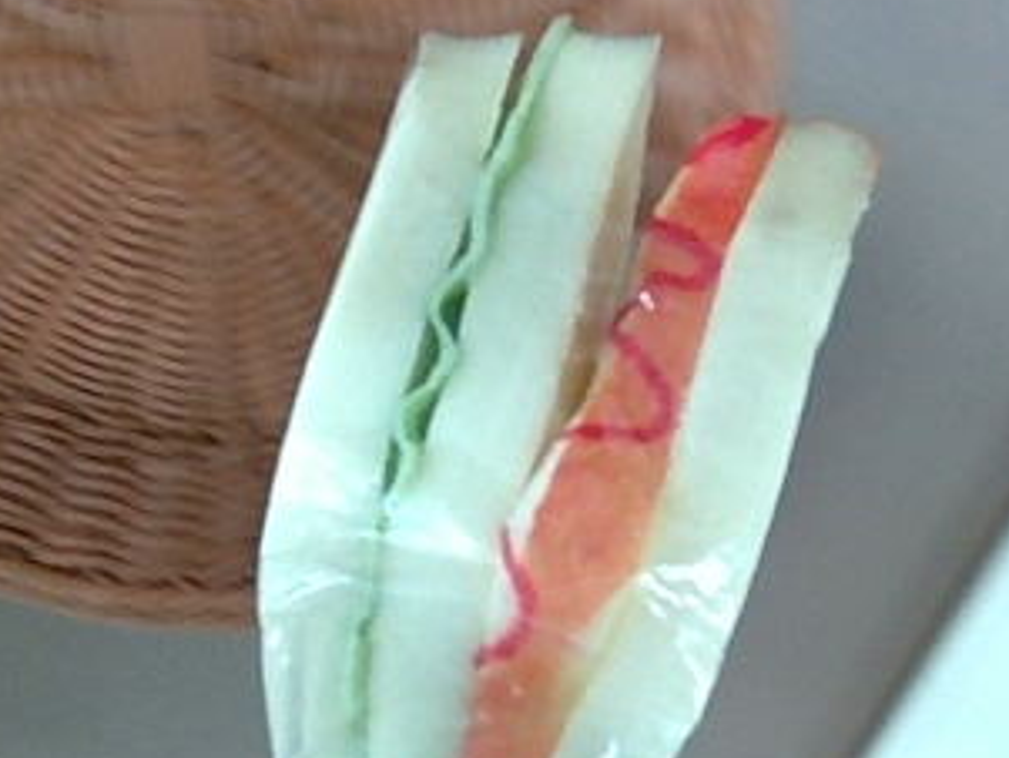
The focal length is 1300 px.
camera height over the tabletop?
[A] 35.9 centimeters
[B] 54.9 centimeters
A

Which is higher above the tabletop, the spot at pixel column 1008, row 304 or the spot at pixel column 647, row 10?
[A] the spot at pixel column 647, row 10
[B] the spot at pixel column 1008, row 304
A

